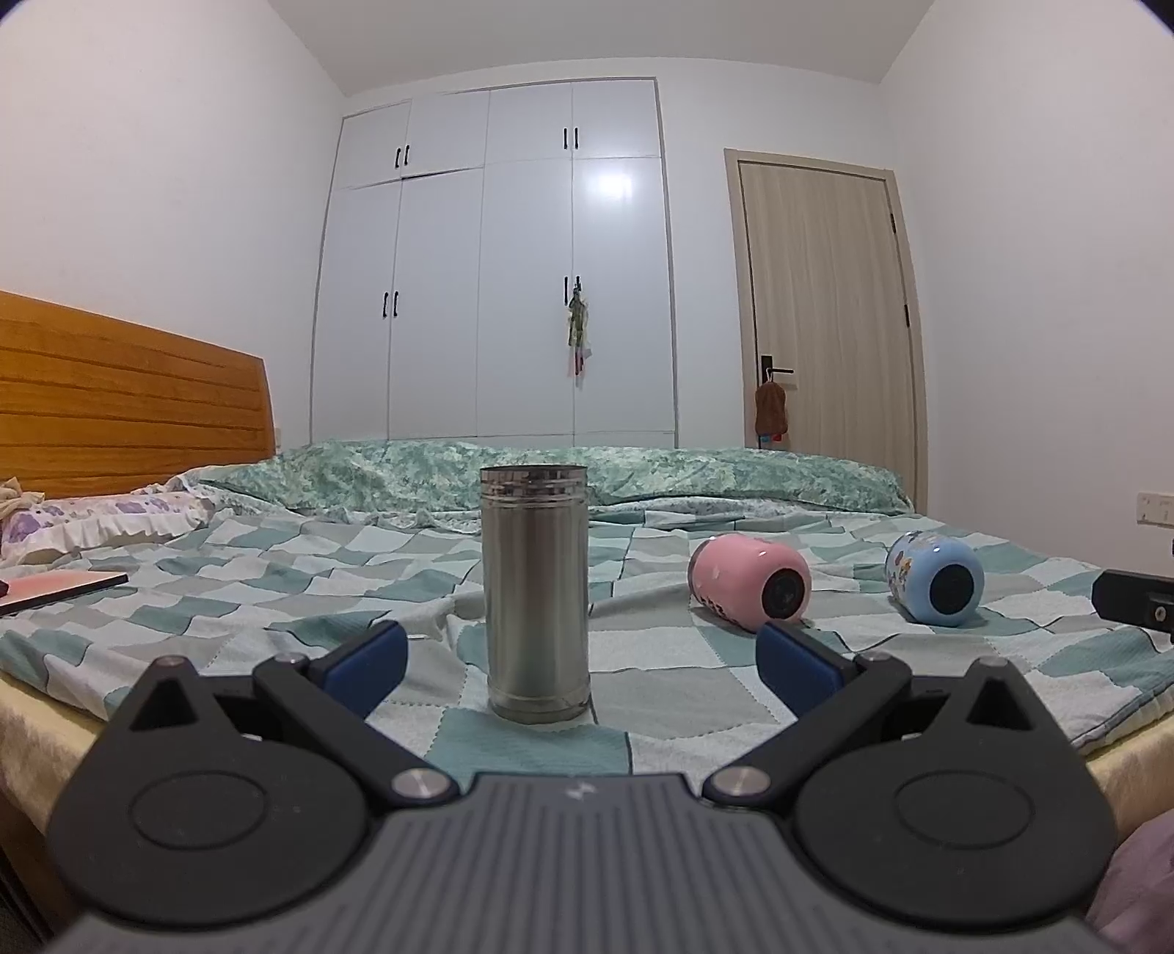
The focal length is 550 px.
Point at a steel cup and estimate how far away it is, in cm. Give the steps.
Location: (534, 591)
Opposite edges: (484, 595), (587, 592)
Apparent span = sqrt((587 - 484)^2 + (595 - 592)^2) = 103 px
Real span: about 6.0 cm
Depth = focal length * real span / apparent span = 550 * 6.0 / 103 = 32.0 cm
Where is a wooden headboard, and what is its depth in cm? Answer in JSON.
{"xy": [125, 412], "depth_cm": 117.3}
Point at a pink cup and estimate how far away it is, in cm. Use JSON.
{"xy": [749, 582], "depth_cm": 44.8}
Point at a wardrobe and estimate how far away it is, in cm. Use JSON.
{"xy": [500, 272], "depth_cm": 237.5}
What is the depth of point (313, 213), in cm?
232.0
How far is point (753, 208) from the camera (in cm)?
228.9
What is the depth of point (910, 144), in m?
2.036
